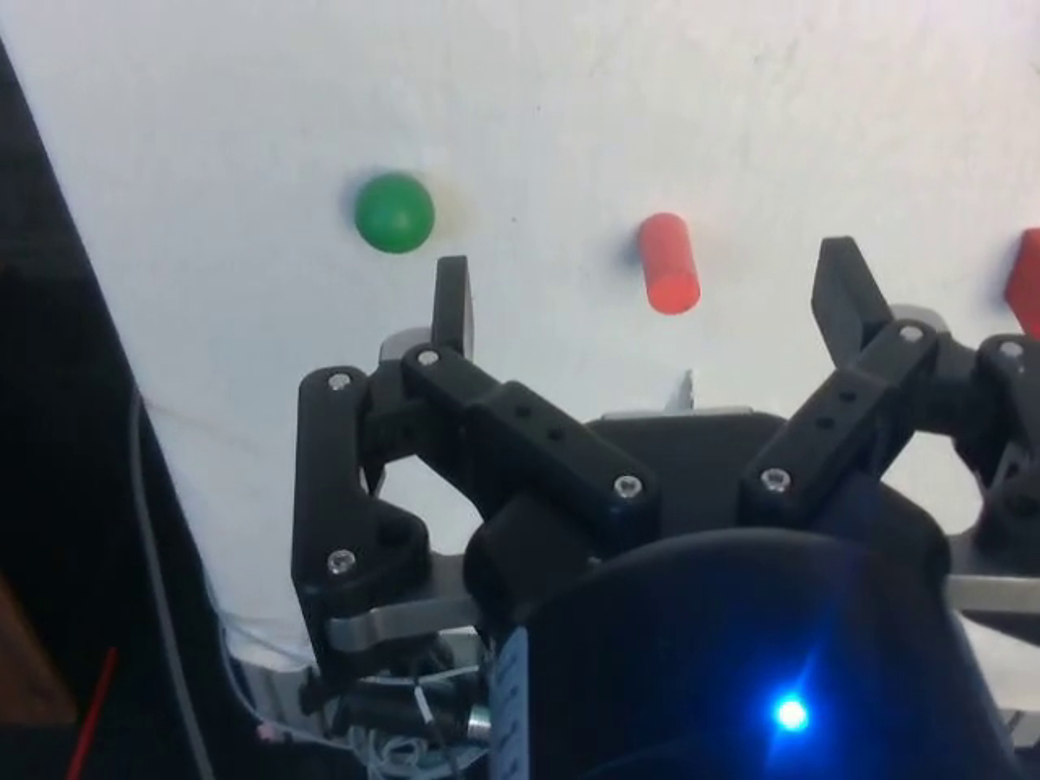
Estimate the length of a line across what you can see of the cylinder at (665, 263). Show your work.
True size: about 2.7 cm
Edges: (643, 268), (693, 259)
Size in pixels = sqrt((693 - 643)^2 + (268 - 259)^2) = 51 px
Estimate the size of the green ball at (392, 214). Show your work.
True size: about 4.4 cm
Edges: (359, 231), (430, 196)
Size in pixels = sqrt((430 - 359)^2 + (231 - 196)^2) = 79 px
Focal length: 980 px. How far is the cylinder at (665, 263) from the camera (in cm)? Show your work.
Depth = focal length * true size / size in pixels = 980 * 2.7 / 51 = 51.9 cm
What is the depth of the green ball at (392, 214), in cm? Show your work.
Depth = focal length * true size / size in pixels = 980 * 4.4 / 79 = 54.6 cm
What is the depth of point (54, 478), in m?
1.44
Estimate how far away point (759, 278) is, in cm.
60.5
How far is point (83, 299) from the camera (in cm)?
144.6
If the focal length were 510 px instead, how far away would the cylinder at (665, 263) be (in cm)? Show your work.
Depth = focal length * true size / size in pixels = 510 * 2.7 / 51 = 27.0 cm
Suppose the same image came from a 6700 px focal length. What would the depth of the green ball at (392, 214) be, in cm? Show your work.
Depth = focal length * true size / size in pixels = 6700 * 4.4 / 79 = 373.2 cm
